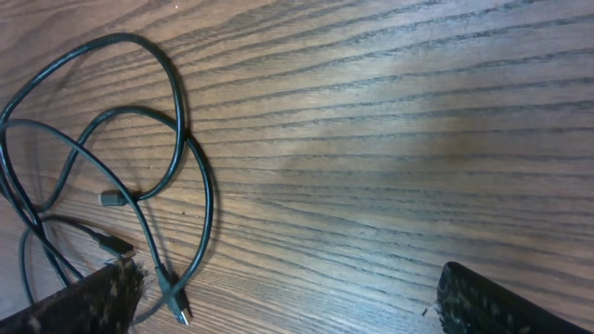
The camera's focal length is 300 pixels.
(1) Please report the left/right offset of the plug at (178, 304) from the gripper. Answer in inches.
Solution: Left: 3.3 in
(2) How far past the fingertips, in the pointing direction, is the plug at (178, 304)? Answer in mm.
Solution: 84 mm
